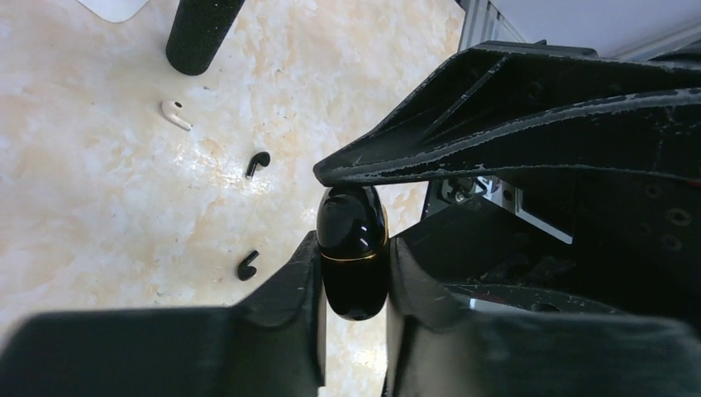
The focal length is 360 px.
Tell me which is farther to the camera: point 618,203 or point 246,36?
point 246,36

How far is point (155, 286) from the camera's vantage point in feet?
0.97

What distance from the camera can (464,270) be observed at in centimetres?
14.1

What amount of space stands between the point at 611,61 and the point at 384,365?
1.320 feet

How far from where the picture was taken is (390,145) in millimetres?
129

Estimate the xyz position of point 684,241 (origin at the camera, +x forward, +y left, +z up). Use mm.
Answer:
(103, -96, -13)

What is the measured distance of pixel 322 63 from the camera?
426 mm

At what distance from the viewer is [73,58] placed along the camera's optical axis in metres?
0.28

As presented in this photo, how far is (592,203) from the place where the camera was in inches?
4.90

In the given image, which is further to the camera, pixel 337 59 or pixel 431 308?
pixel 337 59

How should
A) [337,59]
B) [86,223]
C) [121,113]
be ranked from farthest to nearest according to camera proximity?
[337,59] → [121,113] → [86,223]

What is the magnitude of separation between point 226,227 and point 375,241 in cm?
25.9

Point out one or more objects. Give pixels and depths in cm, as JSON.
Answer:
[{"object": "whitish earbud", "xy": [176, 114], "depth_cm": 32.4}, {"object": "black charging case", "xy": [351, 218], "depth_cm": 11.3}]

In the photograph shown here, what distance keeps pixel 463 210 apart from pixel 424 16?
47.8cm

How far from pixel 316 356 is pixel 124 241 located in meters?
0.26

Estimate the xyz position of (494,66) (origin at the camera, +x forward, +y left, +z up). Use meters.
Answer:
(0.126, -0.049, 0.047)

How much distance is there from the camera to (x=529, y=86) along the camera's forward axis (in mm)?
120

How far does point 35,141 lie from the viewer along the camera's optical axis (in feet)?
0.87
